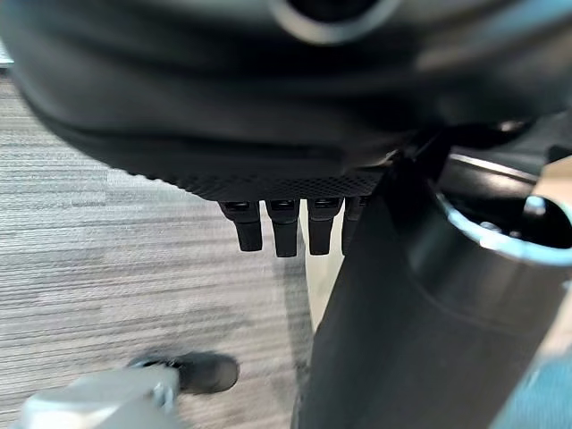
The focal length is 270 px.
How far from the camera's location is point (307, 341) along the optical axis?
2.013 ft

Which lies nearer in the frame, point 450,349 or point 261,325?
point 450,349

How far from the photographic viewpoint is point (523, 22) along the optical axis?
40mm

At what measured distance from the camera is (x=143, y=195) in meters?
0.572

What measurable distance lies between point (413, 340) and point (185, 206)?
1.960ft

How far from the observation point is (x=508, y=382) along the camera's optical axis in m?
0.061

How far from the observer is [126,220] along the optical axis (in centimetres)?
55.6

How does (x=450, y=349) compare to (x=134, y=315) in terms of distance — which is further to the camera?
(x=134, y=315)

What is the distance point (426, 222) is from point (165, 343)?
60.4cm

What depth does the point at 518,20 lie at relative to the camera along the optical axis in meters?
0.040

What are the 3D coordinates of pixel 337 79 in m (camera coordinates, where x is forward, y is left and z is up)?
(0.047, -0.007, 0.025)

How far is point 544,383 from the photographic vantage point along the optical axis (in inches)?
6.38

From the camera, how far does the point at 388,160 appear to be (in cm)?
7.1

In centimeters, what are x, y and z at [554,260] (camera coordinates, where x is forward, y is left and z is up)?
(5.2, -4.9, -0.7)

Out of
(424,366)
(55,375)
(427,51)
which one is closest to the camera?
(427,51)

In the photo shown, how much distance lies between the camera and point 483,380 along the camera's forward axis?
6.2cm

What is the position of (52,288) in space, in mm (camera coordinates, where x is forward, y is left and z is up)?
(502, 460, -118)

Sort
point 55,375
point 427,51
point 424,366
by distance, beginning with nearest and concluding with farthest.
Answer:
point 427,51 → point 424,366 → point 55,375

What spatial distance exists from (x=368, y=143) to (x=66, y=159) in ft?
2.285

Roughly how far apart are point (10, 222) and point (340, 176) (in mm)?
696

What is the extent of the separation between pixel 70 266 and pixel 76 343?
143 millimetres

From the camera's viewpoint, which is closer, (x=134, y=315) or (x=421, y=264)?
(x=421, y=264)

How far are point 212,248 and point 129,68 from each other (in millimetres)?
573
